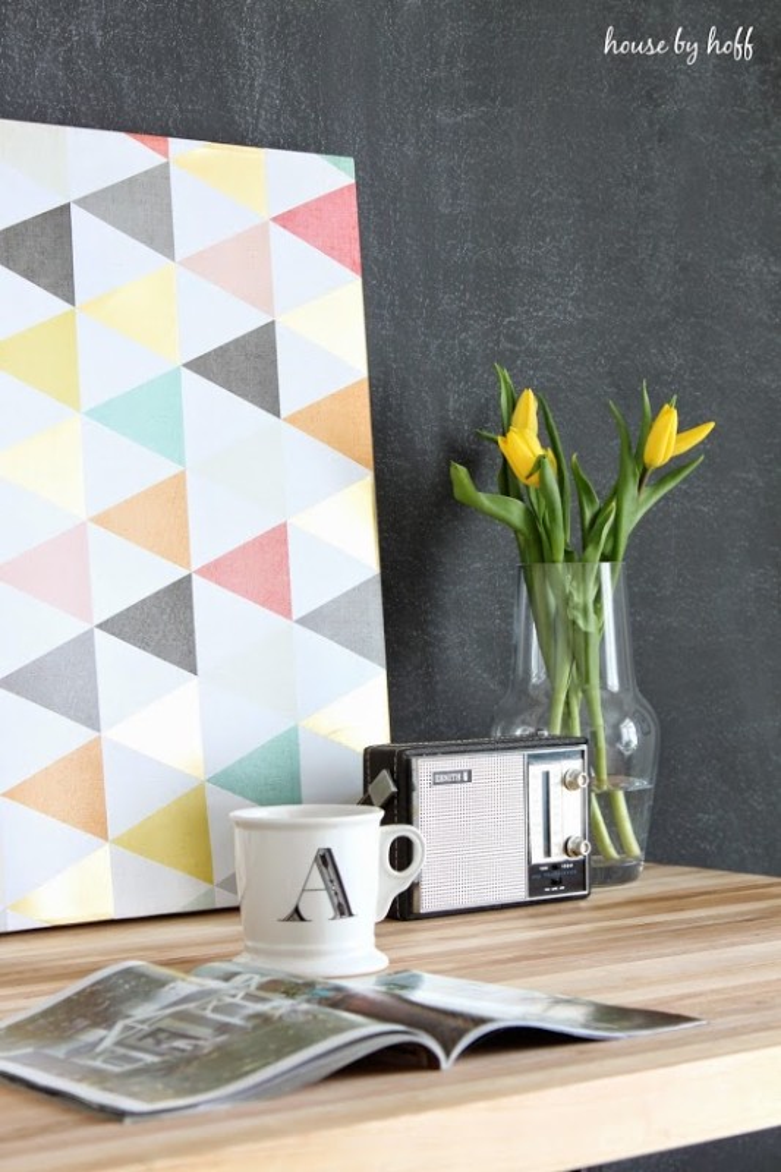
the clear glass vase at (588,699) measured length: 0.24 meters
the vintage transistor radio_width: 0.16 meters
distance camera to the clear glass vase at (588,699): 1.71 meters
the white mug aperture needed: 0.10 meters
depth reading for the white mug: 1.38 meters
